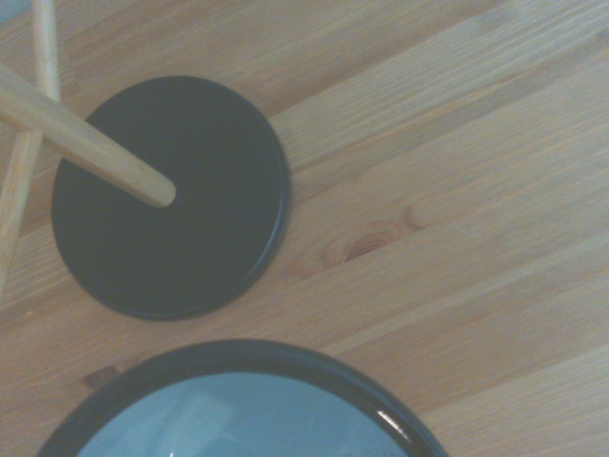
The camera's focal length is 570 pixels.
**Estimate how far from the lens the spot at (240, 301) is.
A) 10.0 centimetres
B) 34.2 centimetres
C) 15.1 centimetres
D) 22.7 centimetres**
B) 34.2 centimetres

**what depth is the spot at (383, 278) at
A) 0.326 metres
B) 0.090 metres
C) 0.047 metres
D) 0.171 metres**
A) 0.326 metres

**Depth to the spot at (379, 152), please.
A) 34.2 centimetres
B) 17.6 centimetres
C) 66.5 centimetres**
A) 34.2 centimetres

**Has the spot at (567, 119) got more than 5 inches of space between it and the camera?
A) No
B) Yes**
B) Yes

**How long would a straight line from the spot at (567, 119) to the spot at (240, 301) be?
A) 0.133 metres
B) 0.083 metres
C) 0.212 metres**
C) 0.212 metres

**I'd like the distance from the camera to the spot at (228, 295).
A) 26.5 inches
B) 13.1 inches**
B) 13.1 inches

